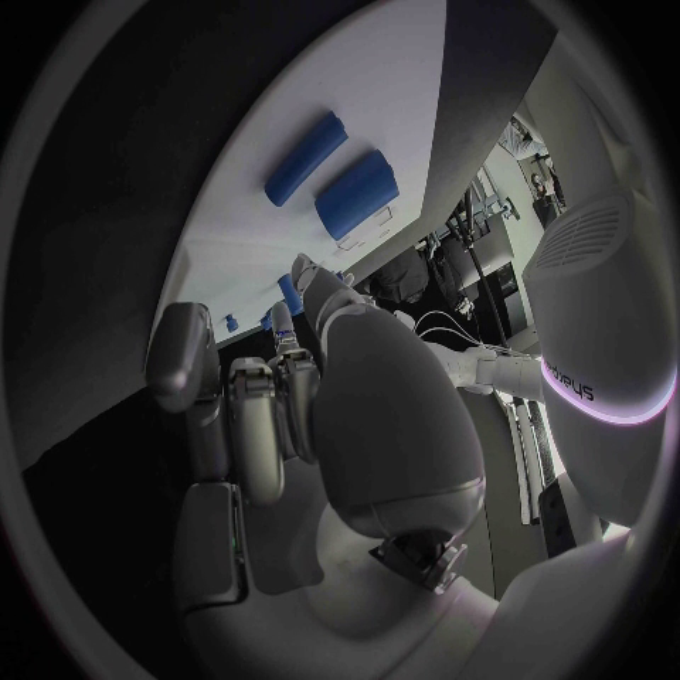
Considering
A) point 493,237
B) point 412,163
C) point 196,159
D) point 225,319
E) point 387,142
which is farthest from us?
point 493,237

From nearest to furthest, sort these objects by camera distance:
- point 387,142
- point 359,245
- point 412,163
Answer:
1. point 387,142
2. point 412,163
3. point 359,245

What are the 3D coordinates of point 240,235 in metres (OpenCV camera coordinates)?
(-0.069, -0.061, 0.121)

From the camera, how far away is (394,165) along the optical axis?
14.2cm

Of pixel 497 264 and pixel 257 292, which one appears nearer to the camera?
pixel 257 292

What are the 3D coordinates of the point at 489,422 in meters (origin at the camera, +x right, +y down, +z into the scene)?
(1.743, 0.753, 1.641)

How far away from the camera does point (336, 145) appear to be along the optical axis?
7.8 cm

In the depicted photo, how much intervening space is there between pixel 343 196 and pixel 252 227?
6.9 centimetres

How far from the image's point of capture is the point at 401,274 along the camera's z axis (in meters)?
1.406

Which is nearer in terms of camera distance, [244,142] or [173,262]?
[244,142]

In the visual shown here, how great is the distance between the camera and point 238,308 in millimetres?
193

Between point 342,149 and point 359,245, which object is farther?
point 359,245

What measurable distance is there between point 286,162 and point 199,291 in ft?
0.312

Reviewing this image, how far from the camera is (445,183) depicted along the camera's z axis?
0.829 ft

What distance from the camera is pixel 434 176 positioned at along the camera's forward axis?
0.700ft

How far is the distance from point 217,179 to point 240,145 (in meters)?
0.019

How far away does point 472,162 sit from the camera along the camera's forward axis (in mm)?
204

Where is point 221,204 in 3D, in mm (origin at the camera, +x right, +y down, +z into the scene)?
(-65, -62, 87)

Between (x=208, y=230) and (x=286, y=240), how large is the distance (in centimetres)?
8.3

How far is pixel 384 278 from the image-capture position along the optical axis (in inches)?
57.40

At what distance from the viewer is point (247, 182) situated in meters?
0.085

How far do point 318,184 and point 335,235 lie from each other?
3.4 centimetres

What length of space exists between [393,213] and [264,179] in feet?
0.695
